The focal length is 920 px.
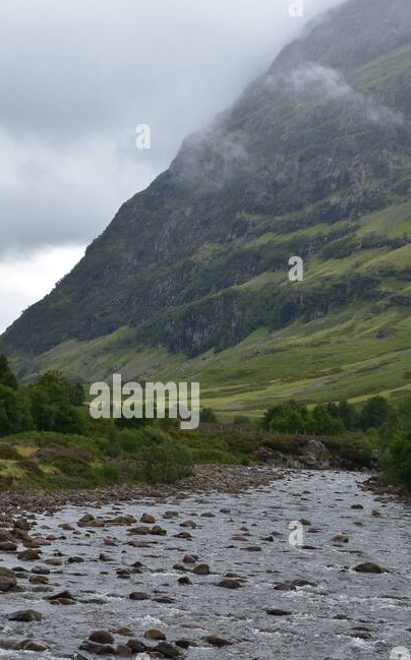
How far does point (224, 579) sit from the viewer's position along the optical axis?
32.9m

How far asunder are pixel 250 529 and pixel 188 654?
26929 mm

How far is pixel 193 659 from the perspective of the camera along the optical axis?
70.7 ft

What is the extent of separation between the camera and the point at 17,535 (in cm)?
4127

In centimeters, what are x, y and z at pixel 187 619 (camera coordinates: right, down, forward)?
(-50, 852, 2608)

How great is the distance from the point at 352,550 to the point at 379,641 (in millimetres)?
17996

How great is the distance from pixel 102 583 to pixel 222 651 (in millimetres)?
9963

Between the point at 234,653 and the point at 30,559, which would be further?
the point at 30,559

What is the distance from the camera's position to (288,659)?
21766mm

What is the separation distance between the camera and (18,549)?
37598 millimetres

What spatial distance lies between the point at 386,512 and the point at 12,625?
135 feet

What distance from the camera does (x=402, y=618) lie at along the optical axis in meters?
26.9

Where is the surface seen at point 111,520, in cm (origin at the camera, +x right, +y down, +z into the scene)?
(-526, 1070, 5026)

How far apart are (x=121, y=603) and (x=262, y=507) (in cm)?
3393

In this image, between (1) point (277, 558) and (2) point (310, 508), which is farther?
(2) point (310, 508)

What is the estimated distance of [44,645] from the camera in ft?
72.2

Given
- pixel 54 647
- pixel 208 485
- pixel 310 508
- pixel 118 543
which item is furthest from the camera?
pixel 208 485

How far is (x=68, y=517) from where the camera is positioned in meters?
51.6

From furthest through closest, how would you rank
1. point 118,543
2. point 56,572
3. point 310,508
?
point 310,508 → point 118,543 → point 56,572

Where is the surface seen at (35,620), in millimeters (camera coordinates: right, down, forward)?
(-4830, 8269, 24990)

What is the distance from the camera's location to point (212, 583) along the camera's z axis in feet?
106

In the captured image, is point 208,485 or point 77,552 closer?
point 77,552

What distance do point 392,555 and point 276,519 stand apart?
1454 centimetres
